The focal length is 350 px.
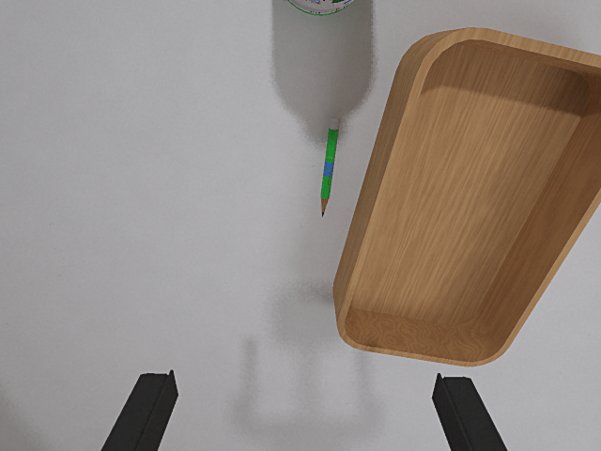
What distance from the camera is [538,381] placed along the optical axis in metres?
0.422

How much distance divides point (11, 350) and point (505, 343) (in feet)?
1.756

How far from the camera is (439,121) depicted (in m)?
0.285

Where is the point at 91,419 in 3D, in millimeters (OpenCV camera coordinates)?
(-277, 257, 463)

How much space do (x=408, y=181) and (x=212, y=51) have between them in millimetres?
192

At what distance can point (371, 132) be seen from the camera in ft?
0.961

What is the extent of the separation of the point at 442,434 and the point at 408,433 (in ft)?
0.149

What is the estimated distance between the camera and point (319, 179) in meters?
0.312

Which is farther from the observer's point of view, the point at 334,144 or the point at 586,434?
the point at 586,434

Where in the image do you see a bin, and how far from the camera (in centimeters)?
[470,195], 31.4 centimeters

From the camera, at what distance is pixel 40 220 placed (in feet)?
1.093

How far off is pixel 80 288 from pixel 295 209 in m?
0.245

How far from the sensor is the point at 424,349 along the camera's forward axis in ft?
1.104

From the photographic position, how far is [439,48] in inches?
8.49

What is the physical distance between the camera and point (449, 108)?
11.06 inches

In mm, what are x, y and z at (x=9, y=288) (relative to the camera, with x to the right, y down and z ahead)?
(-307, 67, 370)

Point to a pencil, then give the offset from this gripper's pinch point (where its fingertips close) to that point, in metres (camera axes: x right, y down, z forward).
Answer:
[330, 162], offset (0.024, -0.107, 0.180)

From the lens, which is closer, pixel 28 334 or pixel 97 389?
pixel 28 334

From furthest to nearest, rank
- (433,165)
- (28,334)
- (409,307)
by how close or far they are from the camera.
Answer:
(28,334) > (409,307) > (433,165)
